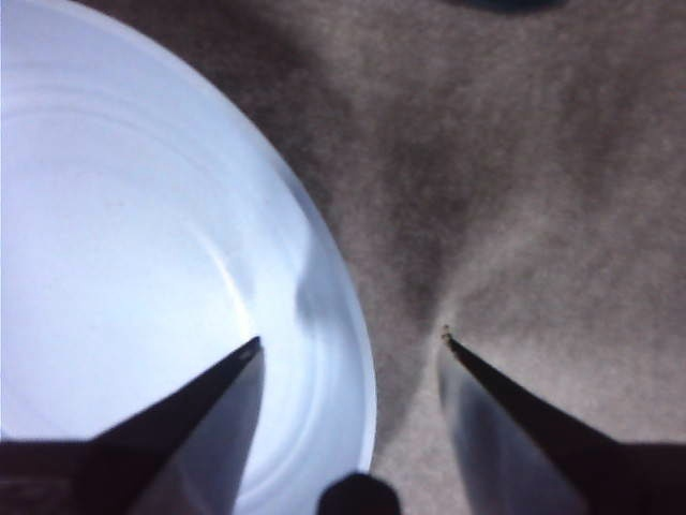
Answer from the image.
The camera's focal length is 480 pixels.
camera distance: the spot at pixel (259, 271) less than the spot at pixel (530, 158)?
Nope
What depth would a depth sensor at the camera report for the spot at pixel (63, 362), in cm? A rough figure will do. Digits only.
17
camera distance: the spot at pixel (107, 262) less than the spot at pixel (524, 16)?
Nope
What's the depth of the spot at pixel (306, 287) in this frame, in cm? A rough figure will do. Digits only.
14
